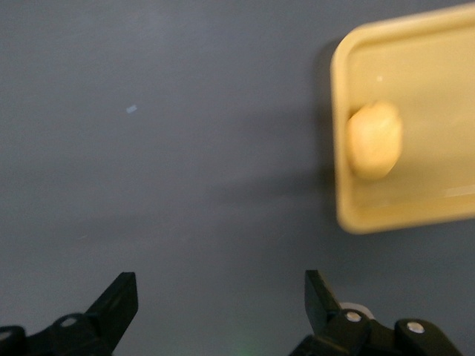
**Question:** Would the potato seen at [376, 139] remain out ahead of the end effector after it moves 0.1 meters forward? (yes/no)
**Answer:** yes

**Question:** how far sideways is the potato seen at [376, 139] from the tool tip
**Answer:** Maybe 16.9 centimeters to the right.

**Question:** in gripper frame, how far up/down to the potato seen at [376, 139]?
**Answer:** Go 9.5 centimeters up.

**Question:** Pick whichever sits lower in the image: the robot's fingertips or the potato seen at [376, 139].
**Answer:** The robot's fingertips are lower in the image.

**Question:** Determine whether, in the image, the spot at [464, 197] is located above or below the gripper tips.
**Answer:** The spot at [464, 197] appears above the gripper tips in the image.

